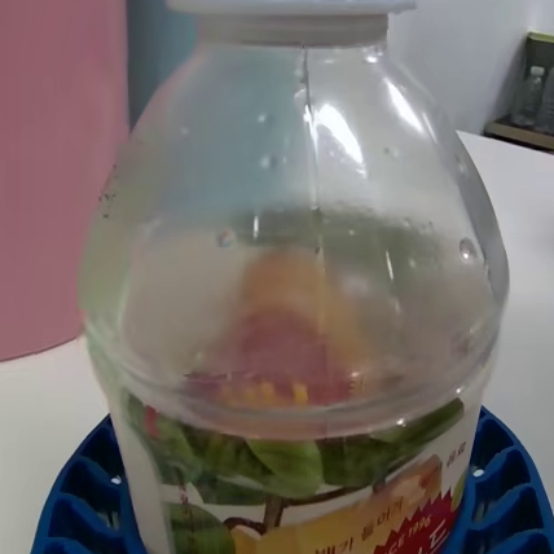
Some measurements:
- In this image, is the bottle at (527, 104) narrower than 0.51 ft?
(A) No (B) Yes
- (B)
